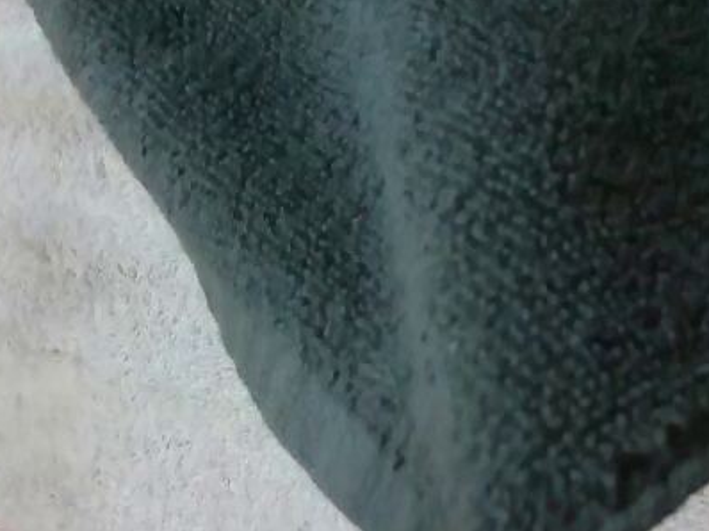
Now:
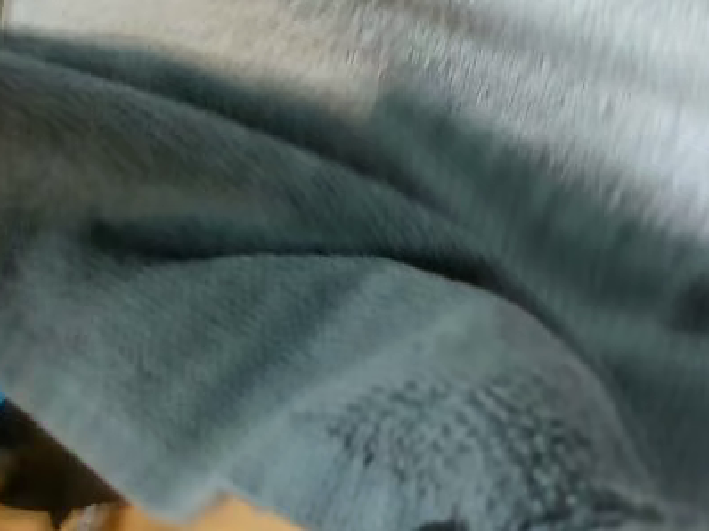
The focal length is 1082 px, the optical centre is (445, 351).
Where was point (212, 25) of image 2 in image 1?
out of view
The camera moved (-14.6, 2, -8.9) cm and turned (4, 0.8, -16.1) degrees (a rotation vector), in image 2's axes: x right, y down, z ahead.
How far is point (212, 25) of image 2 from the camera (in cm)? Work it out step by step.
In image 1: out of view, so can't triangulate
Depth by eye ≈ 51.8 cm
